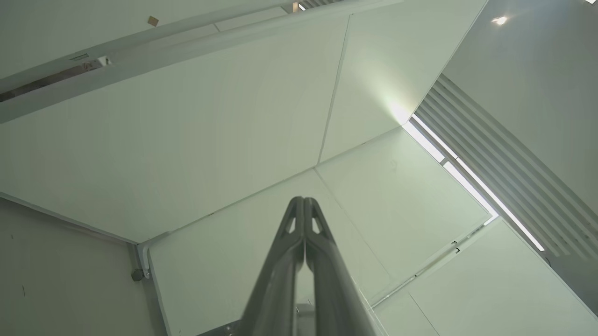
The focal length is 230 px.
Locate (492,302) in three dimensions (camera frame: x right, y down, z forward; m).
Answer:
(0.623, 0.441, 0.720)

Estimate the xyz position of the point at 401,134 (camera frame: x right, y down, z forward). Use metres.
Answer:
(0.442, -0.141, 0.993)

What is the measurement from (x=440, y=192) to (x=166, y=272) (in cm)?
103.9

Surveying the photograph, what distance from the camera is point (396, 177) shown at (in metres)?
0.907

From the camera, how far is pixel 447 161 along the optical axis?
3.091ft

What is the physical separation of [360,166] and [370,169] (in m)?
0.040

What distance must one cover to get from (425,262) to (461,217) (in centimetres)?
23.0

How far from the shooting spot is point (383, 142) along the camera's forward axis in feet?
3.202

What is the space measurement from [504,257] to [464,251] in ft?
0.483

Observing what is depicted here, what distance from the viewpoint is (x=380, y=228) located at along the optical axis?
825 mm

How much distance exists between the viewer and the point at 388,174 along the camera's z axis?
0.912 meters

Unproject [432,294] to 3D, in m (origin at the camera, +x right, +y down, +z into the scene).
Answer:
(0.429, 0.414, 0.733)

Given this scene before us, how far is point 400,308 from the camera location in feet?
2.368

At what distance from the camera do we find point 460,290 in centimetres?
73.7

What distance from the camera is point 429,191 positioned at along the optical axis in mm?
881

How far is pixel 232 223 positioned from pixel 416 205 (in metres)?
0.691

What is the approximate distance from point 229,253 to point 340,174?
0.506 m

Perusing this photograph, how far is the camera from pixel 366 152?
957 millimetres
